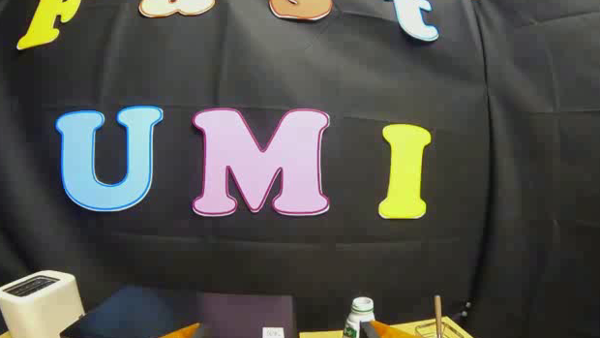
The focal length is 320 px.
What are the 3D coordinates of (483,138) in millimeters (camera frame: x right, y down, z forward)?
(646, -134, 987)

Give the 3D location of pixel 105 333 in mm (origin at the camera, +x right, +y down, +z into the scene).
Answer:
(-251, 238, 299)

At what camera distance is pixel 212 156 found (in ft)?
2.65

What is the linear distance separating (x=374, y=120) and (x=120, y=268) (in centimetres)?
86.8

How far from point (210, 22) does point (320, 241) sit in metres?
0.80

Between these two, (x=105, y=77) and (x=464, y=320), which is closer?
(x=105, y=77)

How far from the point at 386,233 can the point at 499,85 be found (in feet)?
2.46

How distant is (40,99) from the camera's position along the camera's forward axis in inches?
27.66

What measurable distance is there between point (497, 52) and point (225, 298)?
49.50 inches

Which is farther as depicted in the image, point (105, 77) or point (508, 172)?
point (508, 172)

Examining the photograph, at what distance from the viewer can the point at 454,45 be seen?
100.2 centimetres

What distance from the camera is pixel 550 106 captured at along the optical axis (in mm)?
769

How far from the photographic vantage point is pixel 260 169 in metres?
0.83

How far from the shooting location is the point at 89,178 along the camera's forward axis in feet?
2.40

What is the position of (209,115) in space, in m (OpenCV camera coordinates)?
(-0.239, -0.165, 0.811)

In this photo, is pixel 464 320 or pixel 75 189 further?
pixel 464 320

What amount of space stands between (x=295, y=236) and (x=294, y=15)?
0.76 metres

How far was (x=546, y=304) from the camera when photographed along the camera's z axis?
0.67 m

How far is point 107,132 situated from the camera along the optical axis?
75.2cm

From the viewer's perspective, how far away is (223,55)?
2.719 feet

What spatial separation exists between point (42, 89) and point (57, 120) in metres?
0.15
